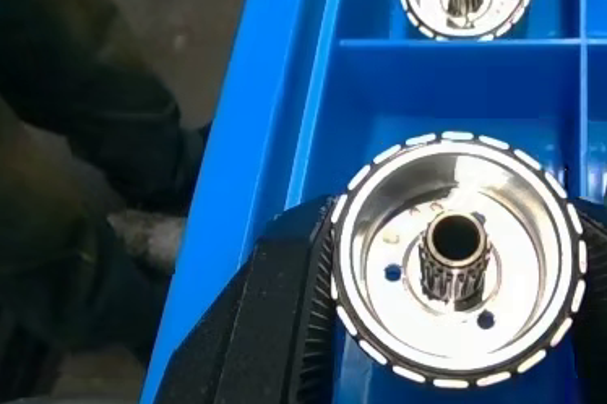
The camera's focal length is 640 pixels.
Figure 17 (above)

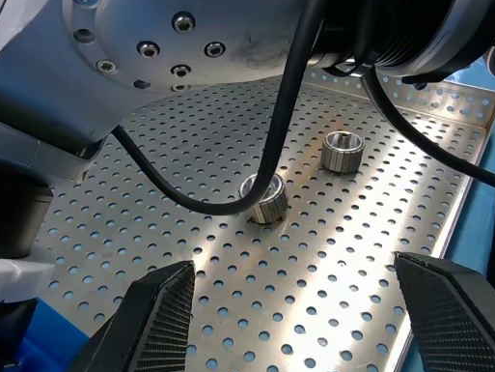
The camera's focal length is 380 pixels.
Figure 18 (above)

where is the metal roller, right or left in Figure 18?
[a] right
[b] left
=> a
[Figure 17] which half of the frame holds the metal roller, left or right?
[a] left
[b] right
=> b
